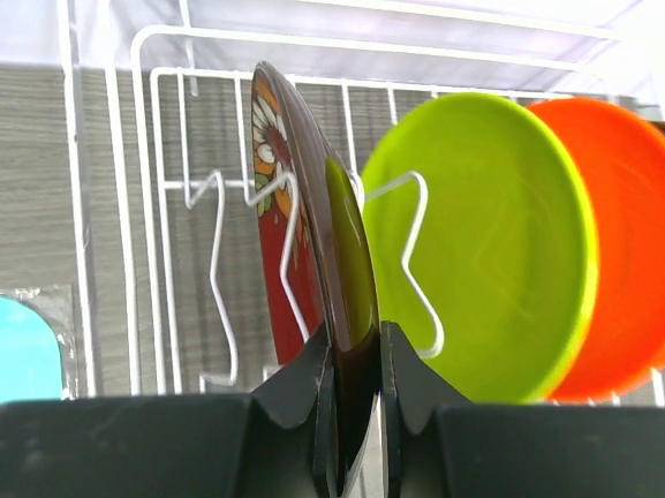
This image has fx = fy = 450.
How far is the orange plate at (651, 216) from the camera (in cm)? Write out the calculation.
Real size ≈ 12.1 cm
Edges: (616, 106), (636, 386)
Size in pixels = √((636 − 616)² + (386 − 106)²) = 281 px
Depth = focal length × real size / size in pixels = 450 × 12.1 / 281 = 19.4 cm
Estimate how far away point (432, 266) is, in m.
0.221
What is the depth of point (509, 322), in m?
0.186
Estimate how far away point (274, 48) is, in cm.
24.2
